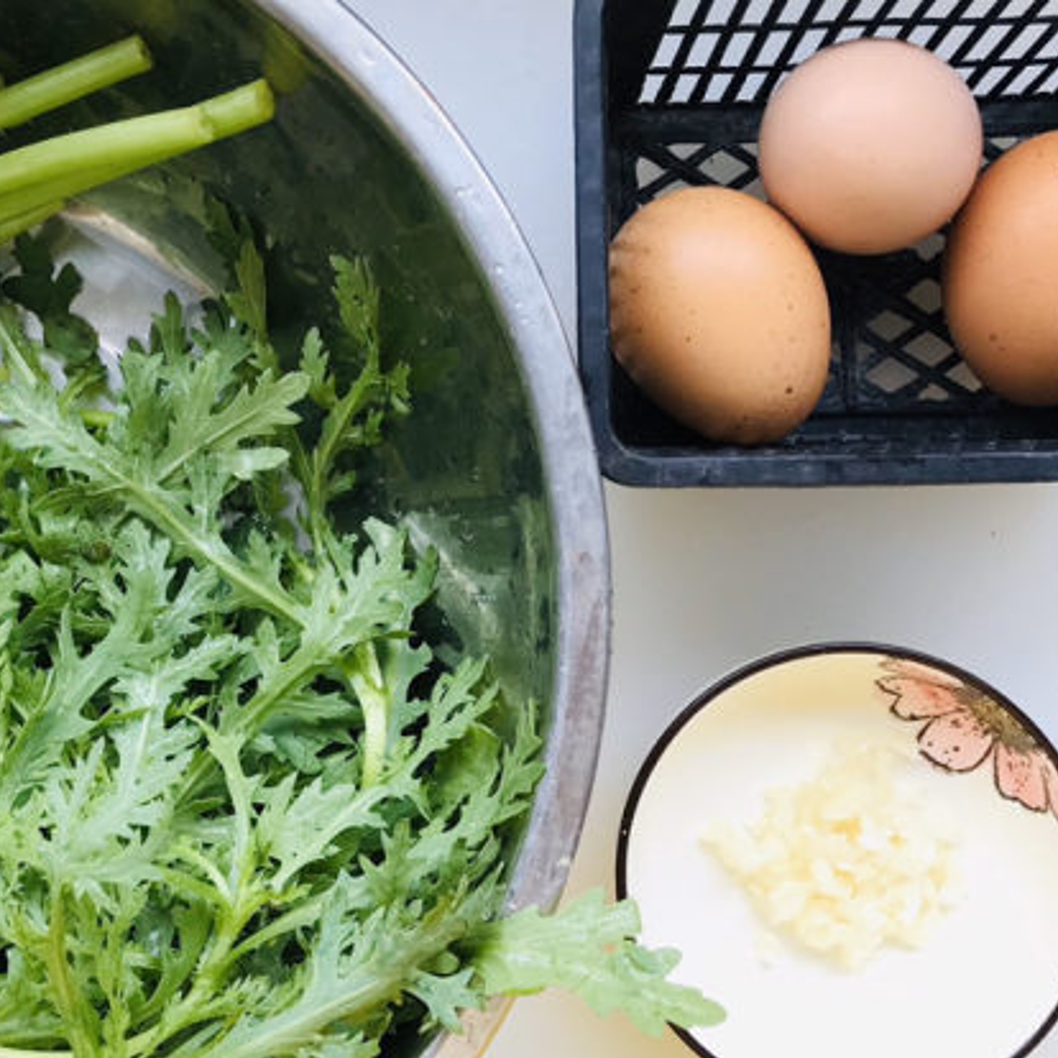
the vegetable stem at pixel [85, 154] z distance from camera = 0.429 m
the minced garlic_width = 0.054 m
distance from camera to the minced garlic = 0.464 m
